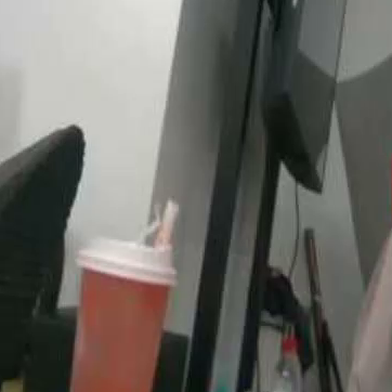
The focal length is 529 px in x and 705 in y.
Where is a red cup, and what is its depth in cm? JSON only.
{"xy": [113, 366], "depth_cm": 42.4}
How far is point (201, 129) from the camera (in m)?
1.105
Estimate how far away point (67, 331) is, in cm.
73.8
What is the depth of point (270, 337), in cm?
178.5
